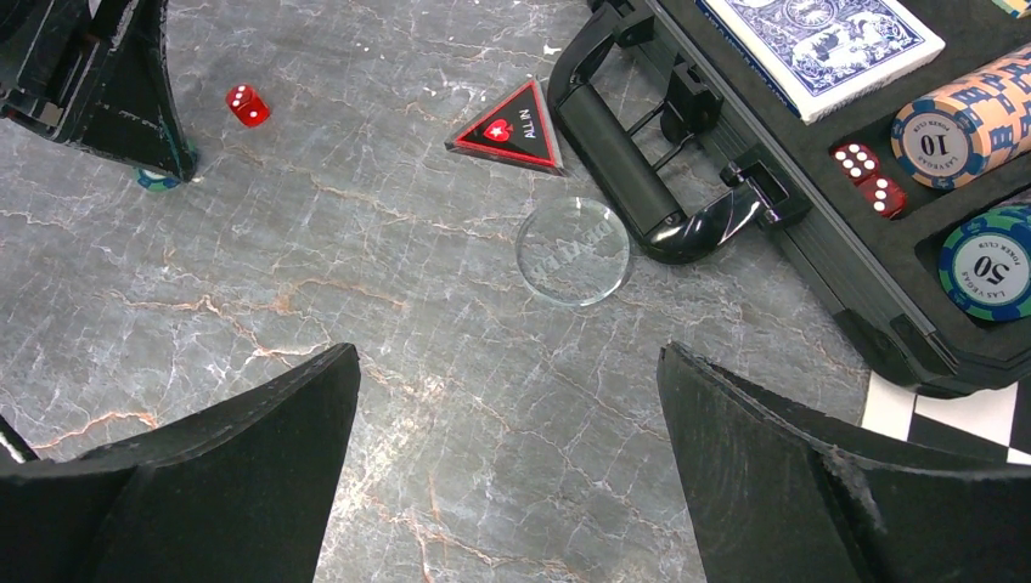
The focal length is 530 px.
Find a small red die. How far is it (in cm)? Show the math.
Position in the image: (885, 194)
Edges: (870, 176), (898, 212)
Apparent size = √((898 − 870)² + (212 − 176)²) = 46 px
Physical size ≈ 1.8 cm
Distance from the camera = focal length × physical size / apparent size = 530 × 1.8 / 46 = 20.7 cm
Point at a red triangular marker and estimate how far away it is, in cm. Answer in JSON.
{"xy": [510, 134], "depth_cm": 29.2}
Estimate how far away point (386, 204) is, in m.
0.294
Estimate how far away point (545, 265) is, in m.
0.265
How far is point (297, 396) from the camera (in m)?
0.106
